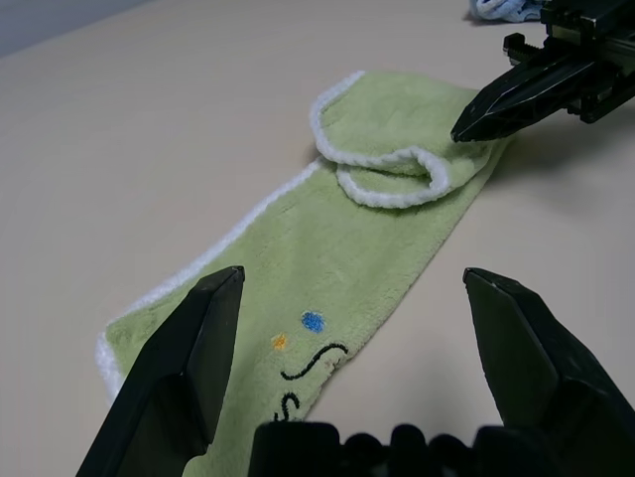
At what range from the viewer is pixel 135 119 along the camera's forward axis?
43.7 cm

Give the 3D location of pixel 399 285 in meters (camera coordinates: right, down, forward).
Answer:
(0.045, 0.022, 0.211)

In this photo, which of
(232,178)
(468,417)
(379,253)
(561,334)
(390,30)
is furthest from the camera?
(390,30)

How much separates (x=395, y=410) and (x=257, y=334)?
75 mm

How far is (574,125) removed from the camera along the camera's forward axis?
29.4cm

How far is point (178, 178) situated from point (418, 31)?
370 mm

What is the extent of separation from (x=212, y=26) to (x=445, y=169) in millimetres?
613

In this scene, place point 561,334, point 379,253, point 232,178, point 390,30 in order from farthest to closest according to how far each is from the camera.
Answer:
1. point 390,30
2. point 232,178
3. point 379,253
4. point 561,334

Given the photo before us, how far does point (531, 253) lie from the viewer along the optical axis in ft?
0.714

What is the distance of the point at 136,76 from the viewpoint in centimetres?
54.8

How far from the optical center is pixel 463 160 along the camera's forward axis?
0.821 ft

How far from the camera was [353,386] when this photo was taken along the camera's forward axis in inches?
7.15

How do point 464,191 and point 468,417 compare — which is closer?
point 468,417

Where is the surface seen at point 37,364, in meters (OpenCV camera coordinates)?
(-0.155, 0.066, 0.218)

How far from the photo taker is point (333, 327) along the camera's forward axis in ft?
0.634

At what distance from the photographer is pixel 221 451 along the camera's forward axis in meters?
0.160

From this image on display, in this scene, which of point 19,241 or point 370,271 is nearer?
point 370,271

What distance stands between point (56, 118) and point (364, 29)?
41.7 centimetres

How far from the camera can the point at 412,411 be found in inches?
6.66

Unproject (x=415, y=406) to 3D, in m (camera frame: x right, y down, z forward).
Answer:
(0.044, 0.070, 0.170)

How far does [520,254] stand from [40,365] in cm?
27.5

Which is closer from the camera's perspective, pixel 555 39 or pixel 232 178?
pixel 555 39

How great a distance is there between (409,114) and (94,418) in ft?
0.886
